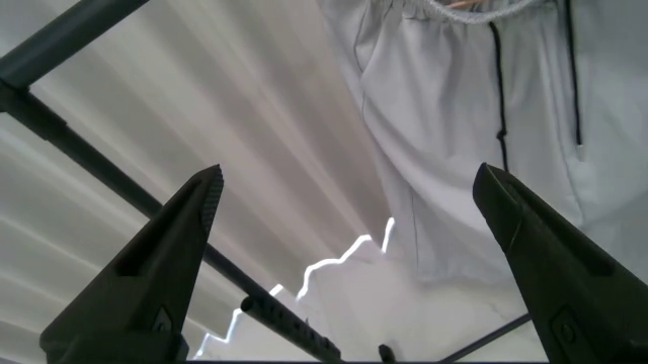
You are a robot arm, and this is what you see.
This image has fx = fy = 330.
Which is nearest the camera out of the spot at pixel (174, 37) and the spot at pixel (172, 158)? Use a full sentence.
Comparing the spot at pixel (174, 37) with the spot at pixel (172, 158), the nearer to the camera is the spot at pixel (174, 37).

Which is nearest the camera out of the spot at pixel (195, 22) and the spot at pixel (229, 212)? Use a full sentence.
Comparing the spot at pixel (195, 22) with the spot at pixel (229, 212), the nearer to the camera is the spot at pixel (195, 22).

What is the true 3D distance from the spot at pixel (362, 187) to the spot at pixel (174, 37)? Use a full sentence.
Going straight from the spot at pixel (362, 187) to the spot at pixel (174, 37) covers 76.5 cm.

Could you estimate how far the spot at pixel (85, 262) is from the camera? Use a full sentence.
Seen from the camera, the spot at pixel (85, 262) lies at a depth of 104.1 cm.

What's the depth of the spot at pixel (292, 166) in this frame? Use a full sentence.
The camera is separated from the spot at pixel (292, 166) by 109.4 cm.

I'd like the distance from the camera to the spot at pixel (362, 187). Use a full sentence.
The distance between the lens and the spot at pixel (362, 187) is 122.1 cm.

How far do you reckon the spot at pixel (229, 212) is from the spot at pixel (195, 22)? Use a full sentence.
A string stretched from the spot at pixel (229, 212) to the spot at pixel (195, 22) would measure 58.9 cm.

